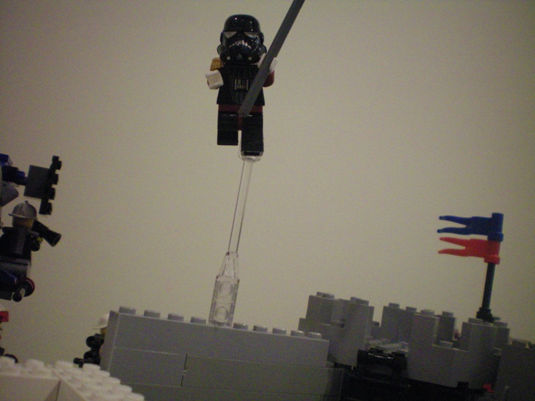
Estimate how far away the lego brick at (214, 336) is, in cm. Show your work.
Edges: (104, 341), (327, 341)
Actual size ≈ 7.3 cm
Size in the image = 327 - 104 = 223 px
Focal length ≈ 590 px
Distance from the camera = focal length · actual size / size in the image = 590 · 7.3 / 223 = 19.3 cm
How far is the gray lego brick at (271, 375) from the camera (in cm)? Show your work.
Edges: (182, 374), (340, 386)
Actual size ≈ 5.4 cm
Size in the image = √((340 - 182)² + (386 - 374)²) = 158 px
Distance from the camera = focal length · actual size / size in the image = 590 · 5.4 / 158 = 20.2 cm
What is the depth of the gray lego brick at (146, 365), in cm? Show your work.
Edges: (108, 364), (183, 372)
Actual size ≈ 2.3 cm
Size in the image = √((183 - 108)² + (372 - 364)²) = 75 px
Distance from the camera = focal length · actual size / size in the image = 590 · 2.3 / 75 = 18.1 cm
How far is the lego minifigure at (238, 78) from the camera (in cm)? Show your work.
Edges: (246, 14), (243, 157)
Actual size ≈ 4.6 cm
Size in the image = √((246 - 243)² + (157 - 14)²) = 143 px
Distance from the camera = focal length · actual size / size in the image = 590 · 4.6 / 143 = 19.0 cm
